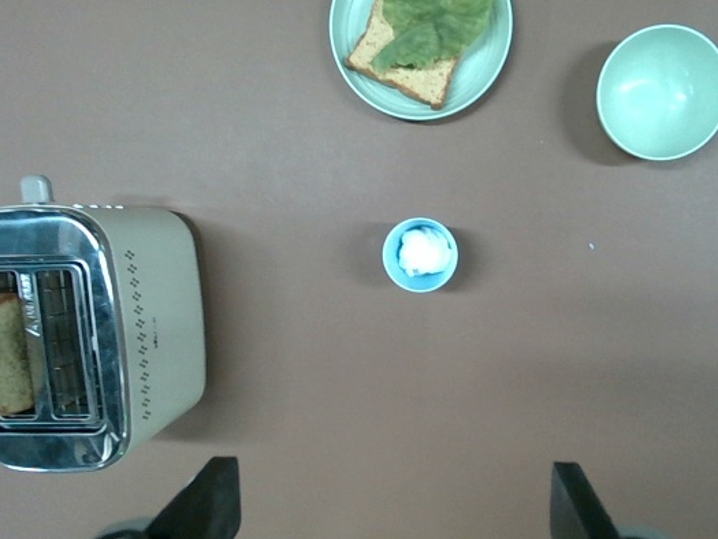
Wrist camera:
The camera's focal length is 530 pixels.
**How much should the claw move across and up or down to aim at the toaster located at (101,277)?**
In its own frame, the gripper should go toward the toaster by 28.2 cm left and 4.7 cm up.

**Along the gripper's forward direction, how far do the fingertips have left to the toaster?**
Looking down the gripper's axis, the fingertips are behind the toaster by 30.9 cm.

